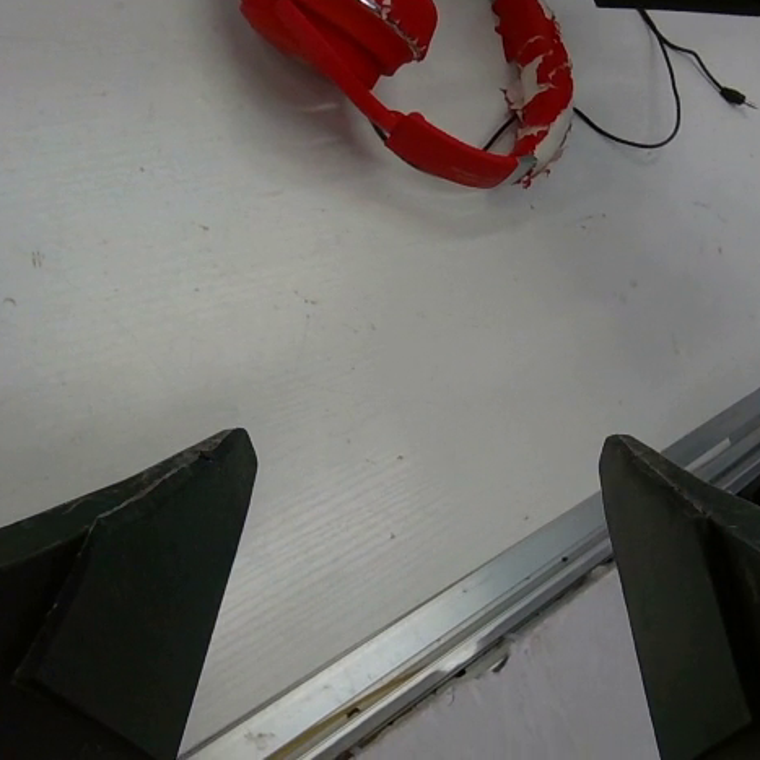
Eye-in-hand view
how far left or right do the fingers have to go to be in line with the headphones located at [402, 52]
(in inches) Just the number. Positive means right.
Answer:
-0.6
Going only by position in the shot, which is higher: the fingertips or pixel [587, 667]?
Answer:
the fingertips
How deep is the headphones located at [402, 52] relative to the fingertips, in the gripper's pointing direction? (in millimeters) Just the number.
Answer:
209
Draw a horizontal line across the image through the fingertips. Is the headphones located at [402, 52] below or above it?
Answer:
above
